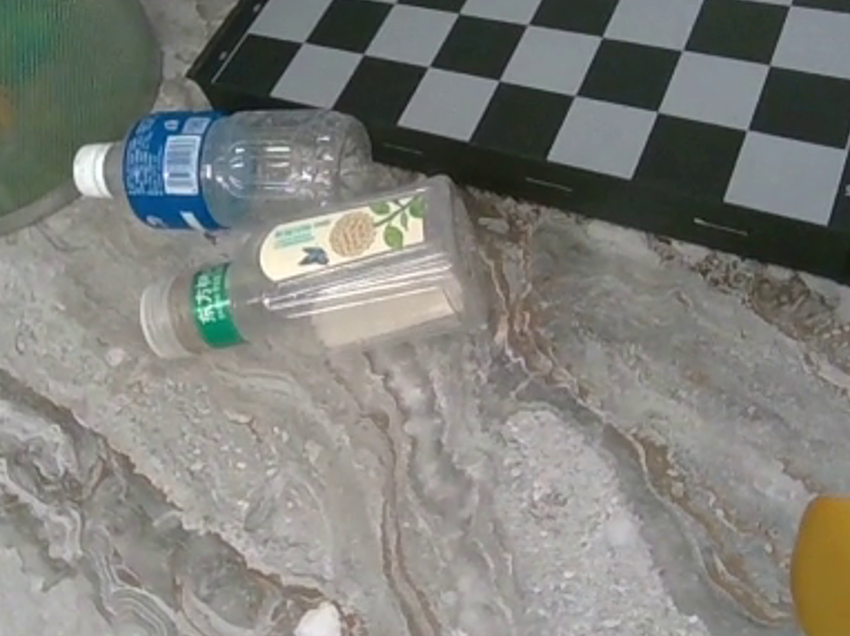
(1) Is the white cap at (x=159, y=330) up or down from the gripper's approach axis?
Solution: To aim directly at the white cap at (x=159, y=330), the end effector must shift, in its own frame, down.
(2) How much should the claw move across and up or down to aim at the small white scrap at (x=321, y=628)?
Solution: Just 0.6 inches left and 9.1 inches down.
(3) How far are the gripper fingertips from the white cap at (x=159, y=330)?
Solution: About 13.4 inches.
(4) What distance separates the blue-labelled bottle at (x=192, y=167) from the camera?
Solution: Estimated at 17.2 inches.
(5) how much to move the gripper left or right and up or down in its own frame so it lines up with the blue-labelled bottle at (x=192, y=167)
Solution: The gripper should go 3.2 inches left and 3.6 inches down.
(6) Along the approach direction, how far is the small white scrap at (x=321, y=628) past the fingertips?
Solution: Around 7.1 inches to go.
